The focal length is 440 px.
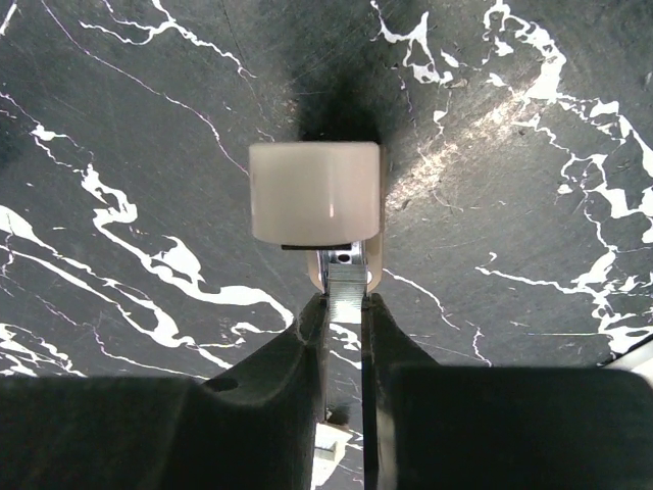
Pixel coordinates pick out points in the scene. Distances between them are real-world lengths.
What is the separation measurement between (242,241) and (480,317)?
104 mm

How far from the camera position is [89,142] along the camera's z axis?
14.5 cm

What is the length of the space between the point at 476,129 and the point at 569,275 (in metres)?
0.077

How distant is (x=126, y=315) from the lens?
20.2 cm

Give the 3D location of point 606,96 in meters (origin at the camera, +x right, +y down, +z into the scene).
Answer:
(0.080, -0.043, 0.119)

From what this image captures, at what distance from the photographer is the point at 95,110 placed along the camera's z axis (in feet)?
0.453

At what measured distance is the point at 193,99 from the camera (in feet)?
0.435

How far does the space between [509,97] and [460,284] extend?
0.253ft

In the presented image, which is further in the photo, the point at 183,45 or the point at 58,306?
the point at 58,306

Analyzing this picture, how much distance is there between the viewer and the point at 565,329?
0.186 metres

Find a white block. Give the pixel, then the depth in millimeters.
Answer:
(315,192), 103 millimeters

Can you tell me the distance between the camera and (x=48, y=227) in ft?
0.560

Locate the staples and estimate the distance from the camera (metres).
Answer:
(346, 284), 0.142 metres

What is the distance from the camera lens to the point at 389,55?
0.390ft

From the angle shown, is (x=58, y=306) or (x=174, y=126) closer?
(x=174, y=126)

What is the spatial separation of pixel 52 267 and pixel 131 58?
10.0 cm

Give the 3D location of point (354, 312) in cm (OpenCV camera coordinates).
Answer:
(0.9, 2.2, 14.1)

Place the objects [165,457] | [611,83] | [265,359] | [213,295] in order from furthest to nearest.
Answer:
[213,295]
[611,83]
[265,359]
[165,457]

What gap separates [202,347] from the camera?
0.213m
